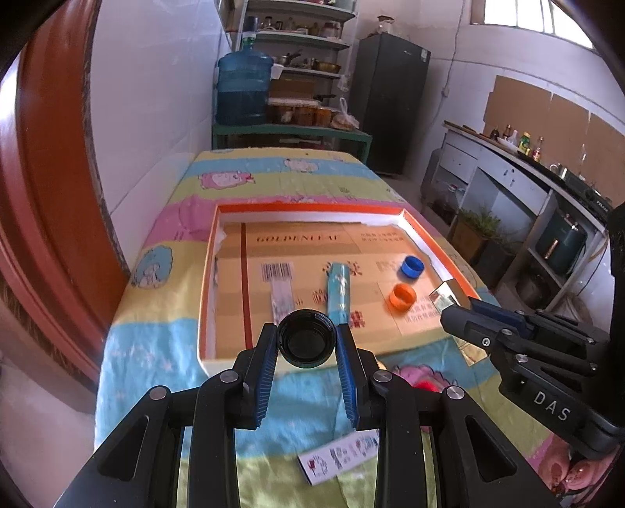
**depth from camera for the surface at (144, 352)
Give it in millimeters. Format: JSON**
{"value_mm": 170}

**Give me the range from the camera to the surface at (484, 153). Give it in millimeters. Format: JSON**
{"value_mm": 967}

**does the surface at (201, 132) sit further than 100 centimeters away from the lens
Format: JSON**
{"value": false}

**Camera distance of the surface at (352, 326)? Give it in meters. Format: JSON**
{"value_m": 0.226}

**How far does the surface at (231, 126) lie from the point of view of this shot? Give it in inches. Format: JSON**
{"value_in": 37.8}

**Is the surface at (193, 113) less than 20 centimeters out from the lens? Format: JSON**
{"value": false}

